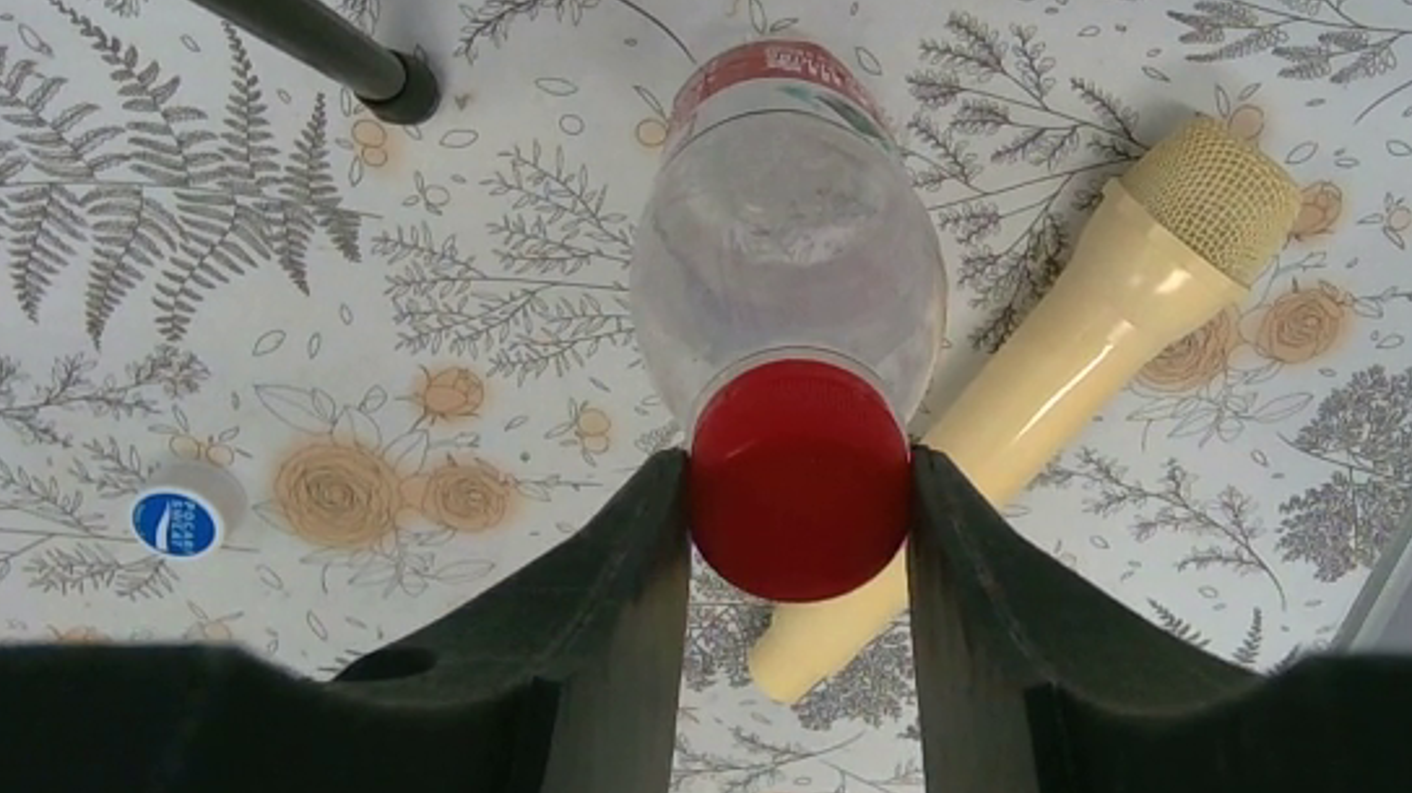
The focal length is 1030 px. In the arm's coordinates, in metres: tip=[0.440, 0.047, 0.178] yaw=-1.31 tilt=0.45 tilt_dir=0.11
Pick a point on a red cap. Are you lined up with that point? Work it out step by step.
Red cap: pixel (797, 445)
Where the gripper would land: (802, 470)
Offset right in the image ≈ -0.002 m
Offset up in the image ≈ 0.012 m
Image right, in the arm's axes = (cos(yaw), sin(yaw)) = (cos(-1.31), sin(-1.31)) = (0.258, -0.966)
Image up, in the arm's axes = (-sin(yaw), cos(yaw)) = (0.966, 0.258)
Move = offset right * image right + offset up * image up = -0.002 * (0.258, -0.966) + 0.012 * (0.966, 0.258) = (0.011, 0.005) m
New position = tip + move = (0.440, 0.047) + (0.011, 0.005) = (0.451, 0.052) m
Length of the move = sqrt(0.011^2 + 0.005^2) = 0.012 m
Lined up (within 0.02 m)? 0.012 < 0.02, so yes
